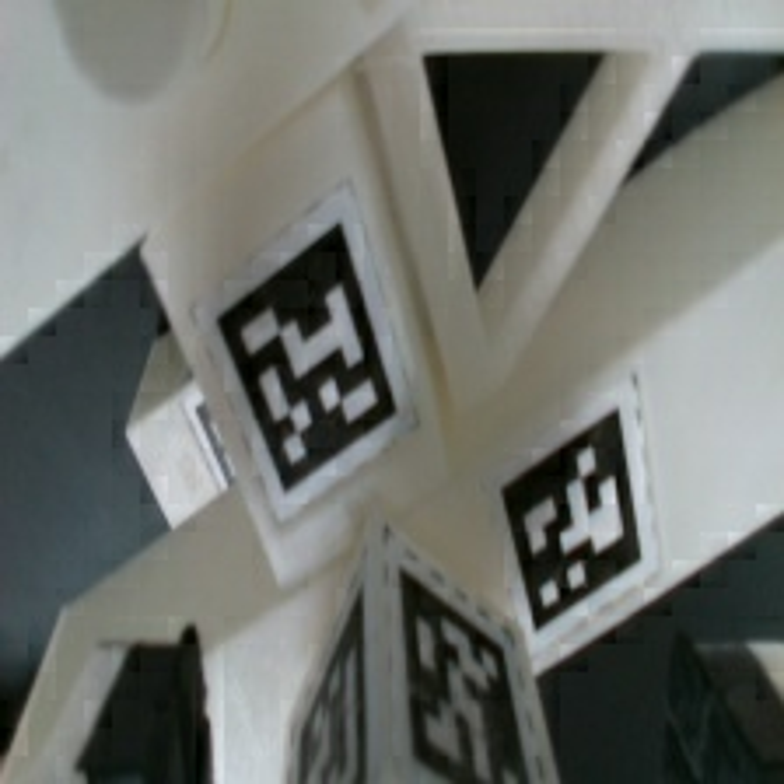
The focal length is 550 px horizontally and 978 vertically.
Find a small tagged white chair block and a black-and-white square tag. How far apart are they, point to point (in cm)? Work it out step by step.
Small tagged white chair block: pixel (414, 680), depth ≈ 7.3 cm
Black-and-white square tag: pixel (302, 341), depth ≈ 8.2 cm
Difference across the image ≈ 3.1 cm
Depth difference = 8.2 - 7.3 = 0.9 cm
Total distance = sqrt(difference across the image^2 + depth difference^2) = sqrt(3.1^2 + 0.9^2) = 3.2 cm
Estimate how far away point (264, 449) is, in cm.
8.7
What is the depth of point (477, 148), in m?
0.175
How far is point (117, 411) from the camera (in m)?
0.197
